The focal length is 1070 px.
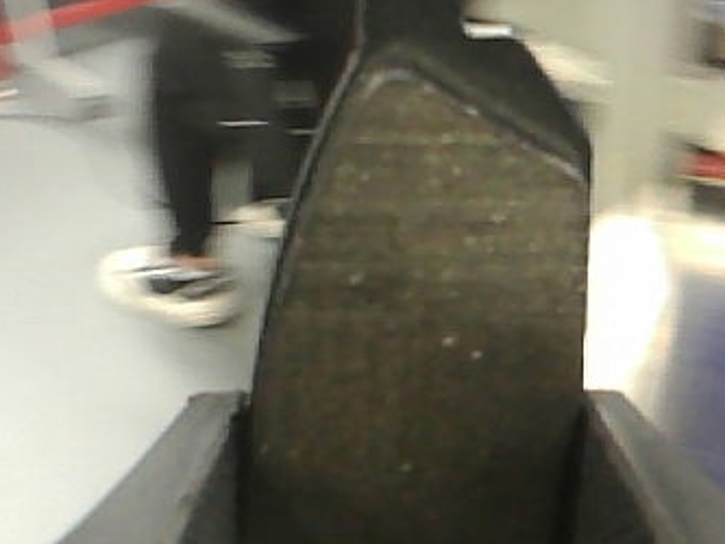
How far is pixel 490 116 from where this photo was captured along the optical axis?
0.371 ft

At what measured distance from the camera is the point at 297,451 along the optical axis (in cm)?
11.6

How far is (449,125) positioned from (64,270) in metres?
2.098

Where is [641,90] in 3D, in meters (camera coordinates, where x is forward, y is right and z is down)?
(0.713, 0.188, -0.123)

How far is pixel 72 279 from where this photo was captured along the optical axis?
2102 millimetres

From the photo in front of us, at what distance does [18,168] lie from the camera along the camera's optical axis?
8.212 feet

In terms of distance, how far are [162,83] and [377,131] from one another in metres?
1.597

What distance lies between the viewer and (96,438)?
1.720m

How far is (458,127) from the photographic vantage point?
0.369 ft

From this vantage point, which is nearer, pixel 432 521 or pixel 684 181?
pixel 432 521

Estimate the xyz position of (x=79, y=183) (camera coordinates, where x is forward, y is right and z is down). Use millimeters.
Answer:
(2425, -632, -199)

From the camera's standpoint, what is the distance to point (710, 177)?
72.4 cm

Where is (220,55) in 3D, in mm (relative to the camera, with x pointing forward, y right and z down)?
(1502, -199, -305)

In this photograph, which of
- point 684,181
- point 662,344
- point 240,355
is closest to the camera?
point 662,344

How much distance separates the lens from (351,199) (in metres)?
0.112

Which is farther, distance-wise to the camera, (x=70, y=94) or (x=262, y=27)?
(x=70, y=94)

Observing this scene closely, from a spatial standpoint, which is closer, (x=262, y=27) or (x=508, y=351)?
(x=508, y=351)

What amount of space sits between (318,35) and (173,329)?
0.724 m

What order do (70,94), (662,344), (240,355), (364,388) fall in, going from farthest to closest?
(70,94) → (240,355) → (662,344) → (364,388)

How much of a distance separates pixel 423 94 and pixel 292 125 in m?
1.395

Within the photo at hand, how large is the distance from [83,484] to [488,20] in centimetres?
107.3

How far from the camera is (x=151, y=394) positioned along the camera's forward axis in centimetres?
179.9
